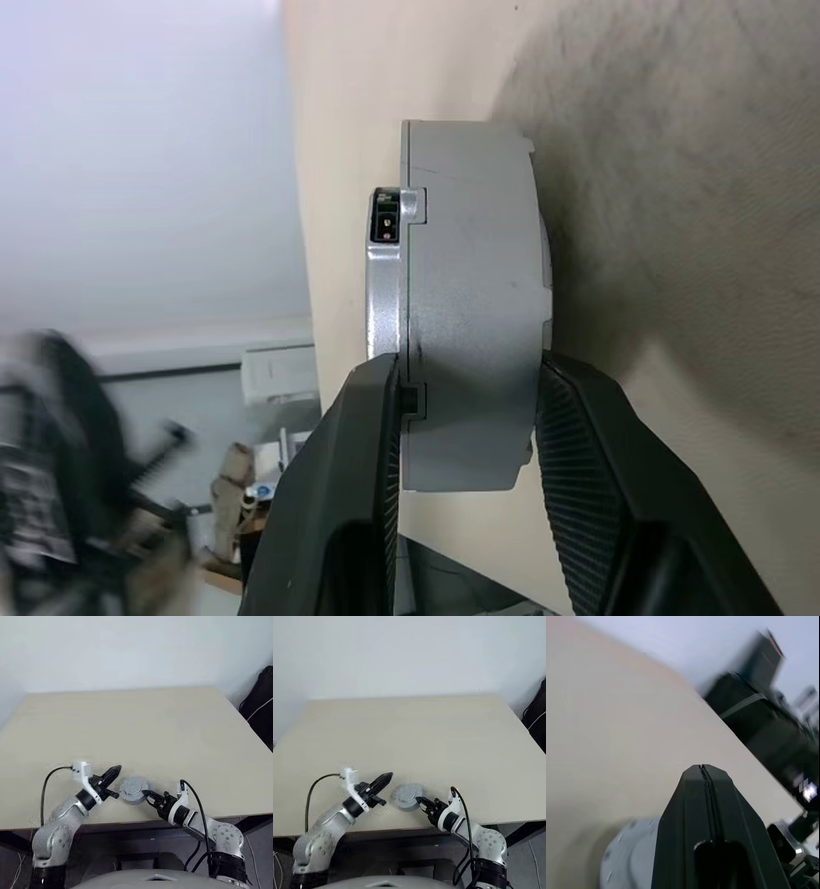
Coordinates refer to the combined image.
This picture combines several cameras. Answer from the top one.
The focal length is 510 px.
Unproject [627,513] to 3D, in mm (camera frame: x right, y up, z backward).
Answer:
(27, -25, -60)

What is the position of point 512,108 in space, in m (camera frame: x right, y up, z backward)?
(0.032, 0.058, -0.147)

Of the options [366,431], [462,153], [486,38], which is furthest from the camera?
[486,38]

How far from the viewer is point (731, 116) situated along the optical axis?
0.081 metres

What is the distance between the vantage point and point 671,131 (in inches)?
3.65

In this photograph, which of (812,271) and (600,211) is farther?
(600,211)

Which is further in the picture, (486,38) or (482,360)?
(486,38)

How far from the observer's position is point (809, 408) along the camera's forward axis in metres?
0.075

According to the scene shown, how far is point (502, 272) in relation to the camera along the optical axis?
0.293 feet

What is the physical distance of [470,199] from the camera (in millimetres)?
95

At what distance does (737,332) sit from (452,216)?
52 millimetres

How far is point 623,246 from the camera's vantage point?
10.6 cm

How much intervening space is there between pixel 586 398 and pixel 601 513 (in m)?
0.016

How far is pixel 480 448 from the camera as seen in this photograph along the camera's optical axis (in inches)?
3.79

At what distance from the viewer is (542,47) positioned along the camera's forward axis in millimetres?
128
